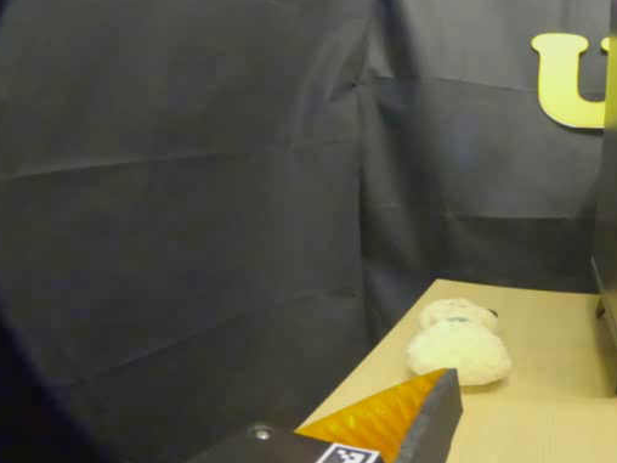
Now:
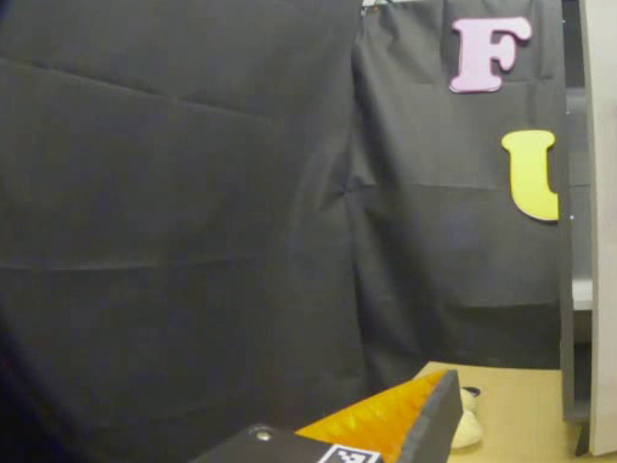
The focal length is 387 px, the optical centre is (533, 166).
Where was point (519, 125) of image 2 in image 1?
[550, 28]
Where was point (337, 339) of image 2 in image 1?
[334, 250]
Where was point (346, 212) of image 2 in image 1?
[357, 105]
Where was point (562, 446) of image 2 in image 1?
[599, 382]
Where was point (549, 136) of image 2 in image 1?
[582, 41]
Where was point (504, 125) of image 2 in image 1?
[535, 27]
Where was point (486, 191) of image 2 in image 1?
[512, 91]
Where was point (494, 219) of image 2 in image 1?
[518, 121]
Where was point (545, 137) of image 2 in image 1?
[578, 42]
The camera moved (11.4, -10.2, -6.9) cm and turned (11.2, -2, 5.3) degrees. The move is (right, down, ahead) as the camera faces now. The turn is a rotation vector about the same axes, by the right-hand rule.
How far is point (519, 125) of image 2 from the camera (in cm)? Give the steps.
Same point in image 1: (550, 28)
Lens distortion: too large to triangulate
Estimated depth ≈ 127.8 cm
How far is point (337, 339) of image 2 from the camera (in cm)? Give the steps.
Same point in image 1: (334, 250)
Lens distortion: too large to triangulate
Estimated depth ≈ 94.0 cm
